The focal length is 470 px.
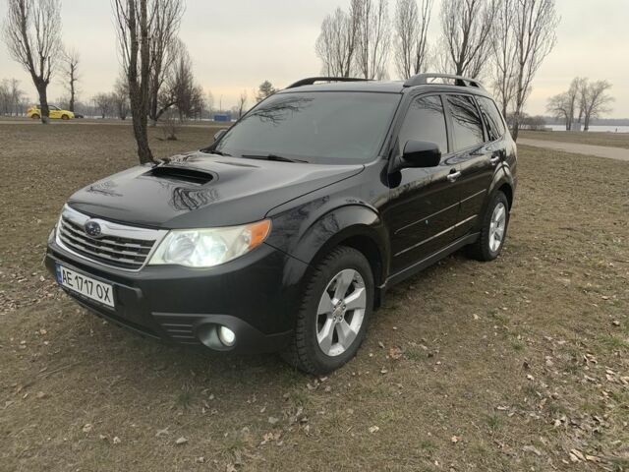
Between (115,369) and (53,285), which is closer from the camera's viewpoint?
(115,369)

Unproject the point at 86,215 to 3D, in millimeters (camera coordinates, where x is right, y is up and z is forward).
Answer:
(-1258, 111, 2602)

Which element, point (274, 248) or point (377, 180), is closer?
point (274, 248)

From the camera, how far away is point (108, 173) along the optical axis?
10.5m

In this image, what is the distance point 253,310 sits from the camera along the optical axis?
7.55 feet

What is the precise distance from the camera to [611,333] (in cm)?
349

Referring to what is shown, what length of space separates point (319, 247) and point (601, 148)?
2537cm

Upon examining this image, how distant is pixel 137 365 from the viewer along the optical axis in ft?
9.68

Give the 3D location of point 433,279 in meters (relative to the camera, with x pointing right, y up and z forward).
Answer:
(1.14, -0.42, 4.49)

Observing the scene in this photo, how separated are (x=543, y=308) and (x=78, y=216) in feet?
11.6

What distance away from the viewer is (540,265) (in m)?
4.96

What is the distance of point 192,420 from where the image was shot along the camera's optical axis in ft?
8.15

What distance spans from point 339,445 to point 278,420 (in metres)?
0.36

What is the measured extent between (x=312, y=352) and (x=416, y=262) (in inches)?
52.3

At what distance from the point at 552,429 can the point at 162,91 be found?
30540 mm

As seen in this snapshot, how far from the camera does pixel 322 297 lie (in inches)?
104

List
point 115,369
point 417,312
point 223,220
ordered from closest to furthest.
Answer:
point 223,220, point 115,369, point 417,312

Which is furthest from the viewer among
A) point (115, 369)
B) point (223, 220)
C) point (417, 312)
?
point (417, 312)

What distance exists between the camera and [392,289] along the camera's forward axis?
14.0ft

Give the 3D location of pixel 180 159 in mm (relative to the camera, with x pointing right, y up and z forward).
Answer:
(-964, 547, 3381)

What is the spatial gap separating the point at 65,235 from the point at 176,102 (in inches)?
1095

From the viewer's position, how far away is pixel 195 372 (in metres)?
2.89

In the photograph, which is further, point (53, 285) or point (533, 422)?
point (53, 285)
